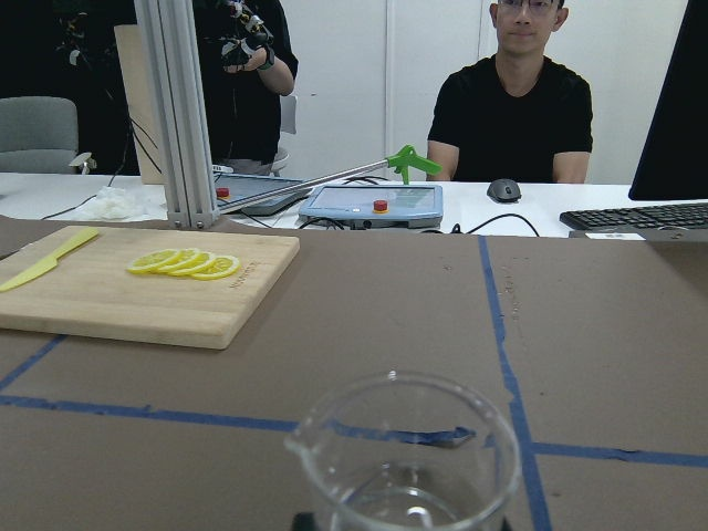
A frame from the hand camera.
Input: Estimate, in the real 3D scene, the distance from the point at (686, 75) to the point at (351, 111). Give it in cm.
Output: 200.6 centimeters
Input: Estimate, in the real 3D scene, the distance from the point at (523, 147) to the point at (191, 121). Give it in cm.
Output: 105.5 centimeters
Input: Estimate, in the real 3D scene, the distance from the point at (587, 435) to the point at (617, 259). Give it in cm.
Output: 33.7 centimeters
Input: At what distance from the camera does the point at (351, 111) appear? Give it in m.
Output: 2.521 meters
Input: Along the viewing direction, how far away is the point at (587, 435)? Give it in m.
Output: 0.343 meters
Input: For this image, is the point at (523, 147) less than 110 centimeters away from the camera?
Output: No
